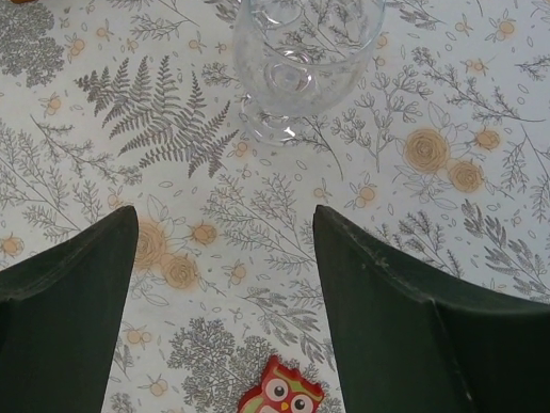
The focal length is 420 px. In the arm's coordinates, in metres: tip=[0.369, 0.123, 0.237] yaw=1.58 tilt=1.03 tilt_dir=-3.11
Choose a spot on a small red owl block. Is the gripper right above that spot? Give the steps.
Small red owl block: at (284, 391)
Where the gripper would land: (235, 223)
Gap right in the picture ≈ 0.040 m
Gap up in the picture ≈ -0.132 m
Picture right, in the arm's axes = (cos(yaw), sin(yaw)) = (cos(1.58), sin(1.58)) = (-0.009, 1.000)
Picture up, in the arm's axes = (-sin(yaw), cos(yaw)) = (-1.000, -0.009)
Move = gap right × picture right + gap up × picture up = 0.040 × (-0.009, 1.000) + (-0.132) × (-1.000, -0.009) = (0.132, 0.041) m
New position = tip + move = (0.369, 0.123) + (0.132, 0.041) = (0.501, 0.164) m
Distance to move = √(0.132² + 0.041²) = 0.138 m
Lined up (within 0.02 m)? 0.138 ≥ 0.02, so no
